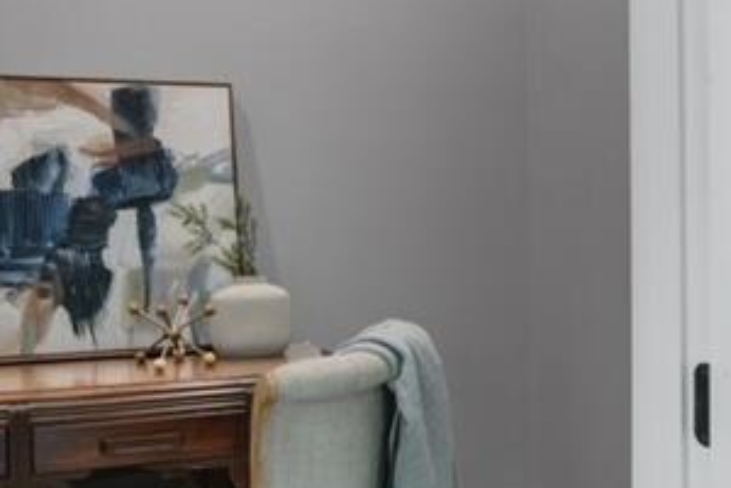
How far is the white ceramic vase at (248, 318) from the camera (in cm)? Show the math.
Edge pixels: (205, 322), (291, 321)
Actual span ≈ 22.9 cm
Apparent span = √((291 − 205)² + (322 − 321)²) = 86 px
Focal length ≈ 900 px
Depth = focal length × actual span / apparent span = 900 × 22.9 / 86 = 239.7 cm
